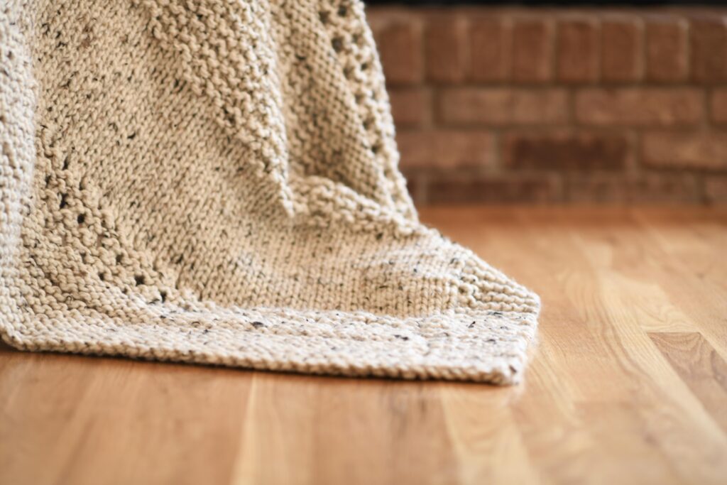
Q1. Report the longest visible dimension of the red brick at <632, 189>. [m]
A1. 0.20 metres

